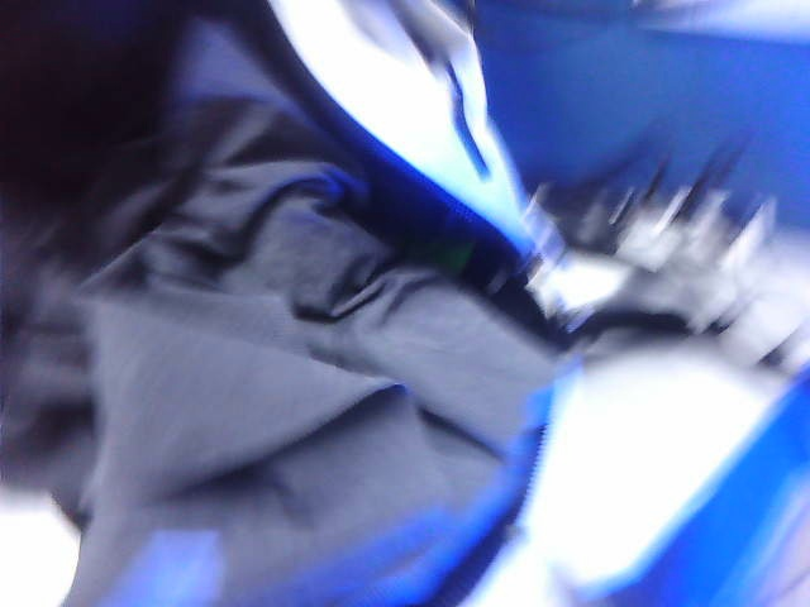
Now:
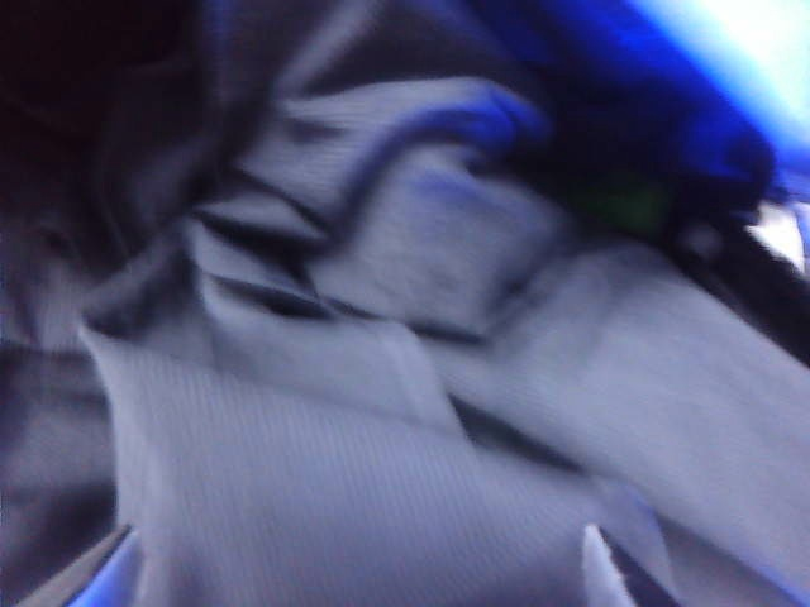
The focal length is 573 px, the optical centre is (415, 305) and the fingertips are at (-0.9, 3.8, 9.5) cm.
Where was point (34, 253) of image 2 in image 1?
[32, 261]
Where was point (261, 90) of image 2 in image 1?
[196, 163]
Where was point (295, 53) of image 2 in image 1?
[219, 143]
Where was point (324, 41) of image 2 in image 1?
[237, 136]
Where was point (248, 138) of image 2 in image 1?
[186, 192]
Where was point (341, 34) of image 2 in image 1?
[248, 133]
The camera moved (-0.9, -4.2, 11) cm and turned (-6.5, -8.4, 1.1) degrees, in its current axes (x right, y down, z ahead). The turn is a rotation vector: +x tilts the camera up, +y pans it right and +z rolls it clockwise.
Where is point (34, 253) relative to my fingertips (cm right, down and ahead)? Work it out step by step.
In image 1: (32, 261)
Lens distortion: small
Without the rotation = (32, 261) rotated by (6.5, 8.4, -1.1) degrees = (138, 207)
Disparity in x = 138 - 34 = 104 px
Pixels from centre = 138 - 415 = -277 px
Depth = (focal length · move right - pixels from centre · move ahead) / disparity = (573 · (-0.9) - (-277) · 11) / 104 = (-515.7 - (-3047)) / 104 = 2531.3 / 104 = 24.3 cm
Right of the camera ≈ -16.0 cm
Down from the camera ≈ -2.2 cm
Offset = (right, down, depth) - fingertips = (-16.0, -2.2, 24.3) - (-0.9, 3.8, 9.5) = (-15.1, -6.0, 14.8) cm
Is that point where the fingertips would close? no
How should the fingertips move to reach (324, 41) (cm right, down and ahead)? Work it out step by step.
In image 1: (237, 136)
Lens distortion: too large to triangulate
Depth by eye ≈ 23.2 cm
Right of the camera = (x - centre x) · depth / focal length = (324 - 415) · 23.2 / 573 = -3.7 cm
Down from the camera = (y - centre y) · depth / focal length = (41 - 305) · 23.2 / 573 = -10.7 cm
Offset = (right, down, depth) - fingertips = (-3.7, -10.7, 23.2) - (-0.9, 3.8, 9.5) = (-2.8, -14.5, 13.7) cm
Is that point where the fingertips would close? no
